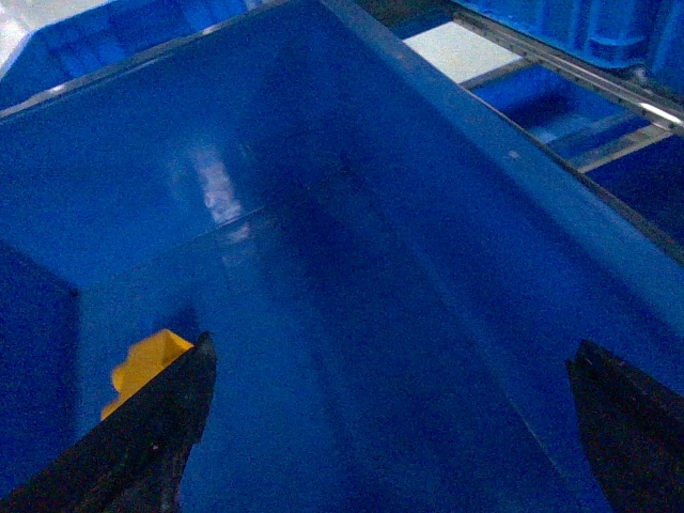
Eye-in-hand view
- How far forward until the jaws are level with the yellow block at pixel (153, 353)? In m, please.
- Along the gripper's pointing direction, the yellow block at pixel (153, 353) lies ahead of the fingertips by 0.166 meters.
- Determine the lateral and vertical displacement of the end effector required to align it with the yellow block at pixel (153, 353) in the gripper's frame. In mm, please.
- The alignment correction needed for the yellow block at pixel (153, 353) in the gripper's frame is 154 millimeters to the left and 147 millimeters down.
